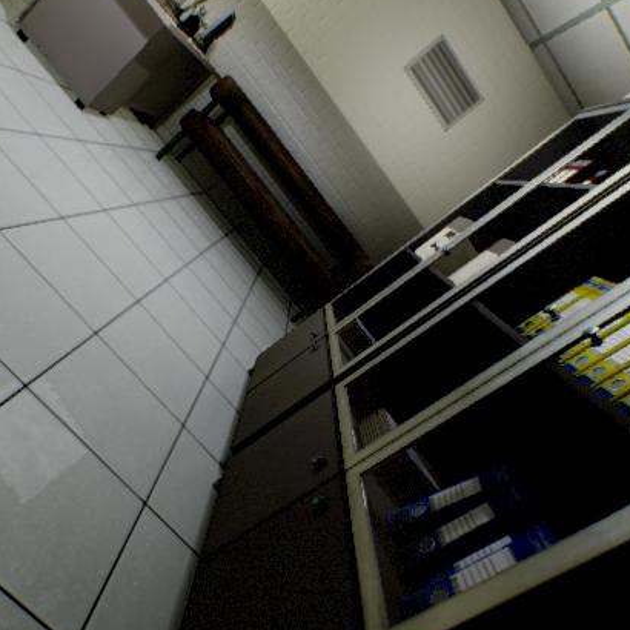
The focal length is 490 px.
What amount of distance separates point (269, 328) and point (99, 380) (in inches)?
95.8

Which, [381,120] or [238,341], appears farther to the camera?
[381,120]

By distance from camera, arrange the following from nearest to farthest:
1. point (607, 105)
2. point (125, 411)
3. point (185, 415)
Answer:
point (125, 411) < point (185, 415) < point (607, 105)

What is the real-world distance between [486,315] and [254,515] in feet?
2.95

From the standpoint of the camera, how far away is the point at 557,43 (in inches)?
183

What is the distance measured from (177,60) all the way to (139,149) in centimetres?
78

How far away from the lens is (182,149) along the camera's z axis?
5252mm

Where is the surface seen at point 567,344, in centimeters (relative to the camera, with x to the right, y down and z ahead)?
(54, 7, 112)

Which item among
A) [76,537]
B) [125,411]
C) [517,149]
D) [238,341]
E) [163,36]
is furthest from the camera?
[517,149]

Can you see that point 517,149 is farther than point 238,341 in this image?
Yes

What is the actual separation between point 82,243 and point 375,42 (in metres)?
4.01

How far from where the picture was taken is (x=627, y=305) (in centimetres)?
111

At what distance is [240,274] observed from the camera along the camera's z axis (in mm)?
4374

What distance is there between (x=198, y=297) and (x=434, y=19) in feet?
12.4

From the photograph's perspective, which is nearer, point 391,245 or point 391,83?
point 391,83

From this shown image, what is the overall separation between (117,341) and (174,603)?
1.02 m

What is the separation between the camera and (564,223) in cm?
171

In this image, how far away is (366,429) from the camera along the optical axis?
157 cm

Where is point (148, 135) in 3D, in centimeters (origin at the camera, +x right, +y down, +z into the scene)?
(-164, -172, 478)

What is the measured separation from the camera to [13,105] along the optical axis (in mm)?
2523

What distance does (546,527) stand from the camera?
0.93 m

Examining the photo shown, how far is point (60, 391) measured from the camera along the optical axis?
1.44m

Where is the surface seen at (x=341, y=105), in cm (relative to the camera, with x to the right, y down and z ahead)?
(24, -209, 519)
